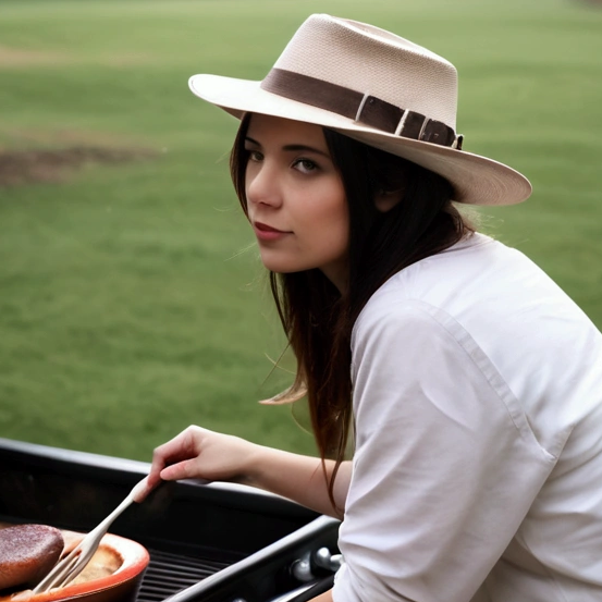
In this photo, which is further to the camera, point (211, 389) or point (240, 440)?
point (211, 389)

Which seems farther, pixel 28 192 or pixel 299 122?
pixel 28 192

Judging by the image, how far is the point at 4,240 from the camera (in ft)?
29.7

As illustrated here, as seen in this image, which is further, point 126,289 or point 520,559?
point 126,289

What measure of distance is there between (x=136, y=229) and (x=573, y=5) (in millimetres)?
4025

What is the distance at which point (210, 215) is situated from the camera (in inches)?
372

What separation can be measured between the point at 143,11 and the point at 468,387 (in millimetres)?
11852

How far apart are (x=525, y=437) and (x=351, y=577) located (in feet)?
0.95

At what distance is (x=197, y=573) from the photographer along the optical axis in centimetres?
234

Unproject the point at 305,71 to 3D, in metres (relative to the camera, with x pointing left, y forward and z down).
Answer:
(-0.01, 1.86, -0.31)

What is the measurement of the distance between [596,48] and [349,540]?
9.65m

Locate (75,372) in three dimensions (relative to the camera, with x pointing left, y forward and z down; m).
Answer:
(1.15, 6.88, 0.37)

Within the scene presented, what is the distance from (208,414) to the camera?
20.8 ft

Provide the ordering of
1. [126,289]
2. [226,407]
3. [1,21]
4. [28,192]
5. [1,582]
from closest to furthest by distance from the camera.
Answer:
[1,582]
[226,407]
[126,289]
[28,192]
[1,21]

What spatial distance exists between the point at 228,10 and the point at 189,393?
6.52m

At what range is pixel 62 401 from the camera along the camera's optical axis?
6393 millimetres

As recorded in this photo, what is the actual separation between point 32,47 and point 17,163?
3.10m

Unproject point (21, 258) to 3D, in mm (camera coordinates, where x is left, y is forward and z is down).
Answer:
(1815, 8736, -276)

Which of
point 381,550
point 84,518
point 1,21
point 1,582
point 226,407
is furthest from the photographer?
point 1,21

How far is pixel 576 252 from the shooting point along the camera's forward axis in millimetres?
8591

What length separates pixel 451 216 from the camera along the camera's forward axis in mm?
1923

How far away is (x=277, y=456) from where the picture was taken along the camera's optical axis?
225 cm

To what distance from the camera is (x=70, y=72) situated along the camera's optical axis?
12.8 meters
